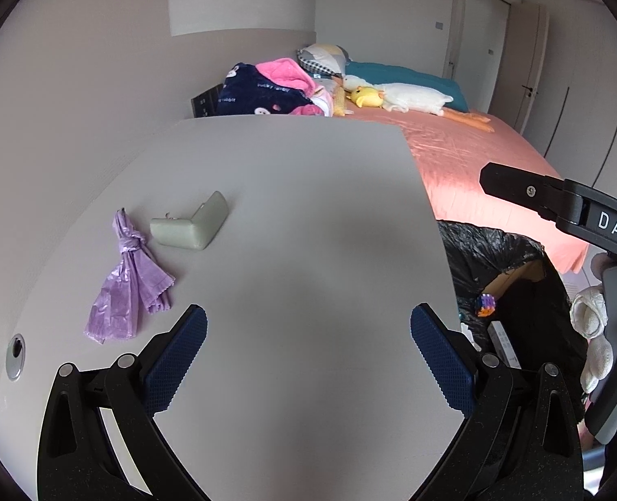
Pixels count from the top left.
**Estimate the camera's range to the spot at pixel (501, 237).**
Around 0.366 m.

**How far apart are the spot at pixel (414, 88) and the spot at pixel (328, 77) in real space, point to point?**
My estimate is 0.628 m.

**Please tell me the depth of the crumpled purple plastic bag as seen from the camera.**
Roughly 0.186 m.

